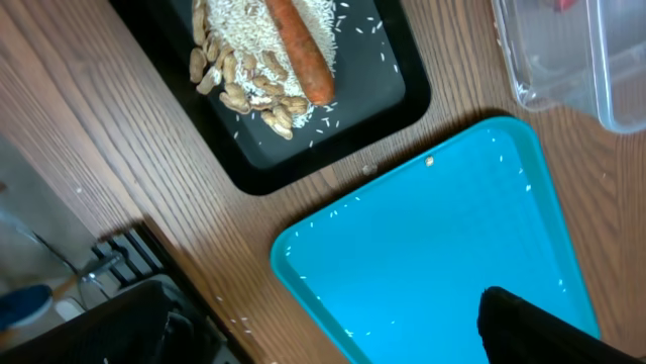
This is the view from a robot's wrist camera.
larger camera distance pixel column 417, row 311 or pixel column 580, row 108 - Pixel column 417, row 311.
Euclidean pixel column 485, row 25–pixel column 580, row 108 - 10.5 centimeters.
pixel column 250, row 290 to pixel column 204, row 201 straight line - 12.6 centimeters.
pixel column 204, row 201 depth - 33.6 centimeters.
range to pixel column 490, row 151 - 33.0 centimeters.
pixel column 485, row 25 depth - 28.4 centimeters.
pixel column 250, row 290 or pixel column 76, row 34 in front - Pixel column 76, row 34.
